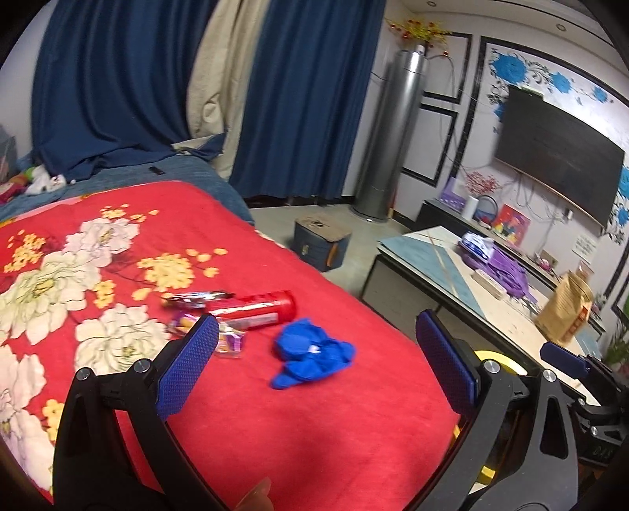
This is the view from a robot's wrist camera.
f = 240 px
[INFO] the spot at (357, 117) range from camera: 6.4 ft.
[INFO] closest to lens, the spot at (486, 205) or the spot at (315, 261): The spot at (315, 261).
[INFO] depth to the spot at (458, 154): 6.1 ft.
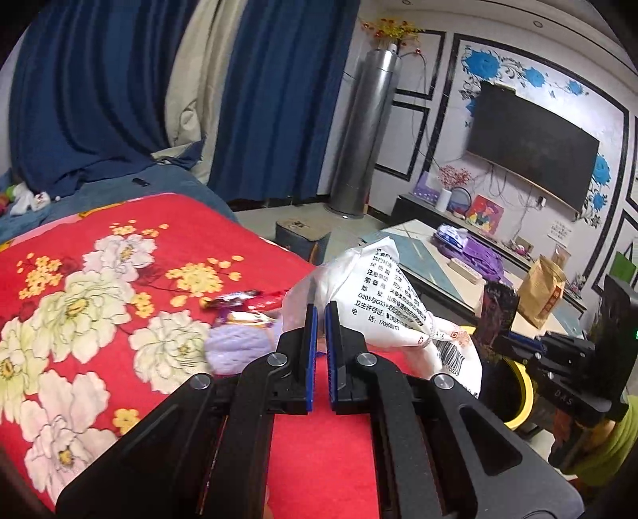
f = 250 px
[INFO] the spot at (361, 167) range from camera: 7.5 ft.
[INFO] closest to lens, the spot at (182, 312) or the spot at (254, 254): The spot at (182, 312).
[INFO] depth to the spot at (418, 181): 7.3 ft.
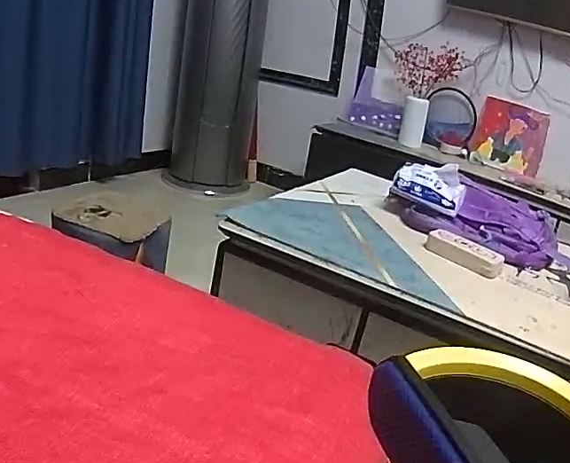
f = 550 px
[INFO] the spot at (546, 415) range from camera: 1.6 ft.
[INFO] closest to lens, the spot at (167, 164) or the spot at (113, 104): The spot at (113, 104).
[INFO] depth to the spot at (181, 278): 5.5 ft.
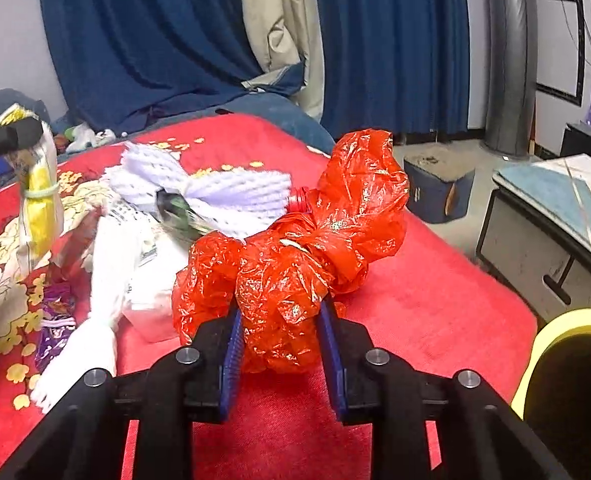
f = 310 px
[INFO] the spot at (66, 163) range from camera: 1.7 ft.
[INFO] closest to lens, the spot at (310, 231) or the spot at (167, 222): The spot at (310, 231).
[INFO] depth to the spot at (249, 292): 0.3 ft.
